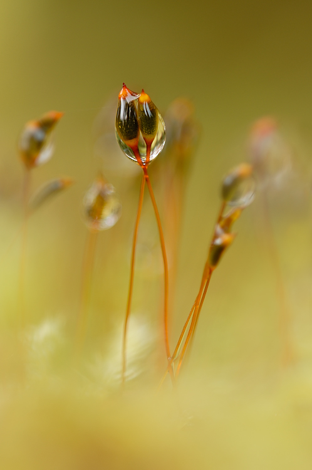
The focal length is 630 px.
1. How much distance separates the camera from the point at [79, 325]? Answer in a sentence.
The point at [79, 325] sits about 4.4 centimetres away.
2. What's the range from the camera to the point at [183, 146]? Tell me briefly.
Roughly 4.6 centimetres.
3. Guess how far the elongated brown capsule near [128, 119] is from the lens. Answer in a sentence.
That's 2.9 centimetres.
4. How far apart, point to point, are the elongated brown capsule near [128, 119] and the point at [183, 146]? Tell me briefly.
1.7 centimetres or so.
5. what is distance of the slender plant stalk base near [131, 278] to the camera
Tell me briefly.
3.2 centimetres or so.
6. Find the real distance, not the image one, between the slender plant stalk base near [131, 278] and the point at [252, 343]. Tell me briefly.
Around 1.4 centimetres.
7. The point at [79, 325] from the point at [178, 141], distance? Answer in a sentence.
I get 1.5 centimetres.
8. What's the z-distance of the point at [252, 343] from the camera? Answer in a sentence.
It's roughly 4.3 centimetres from the lens.
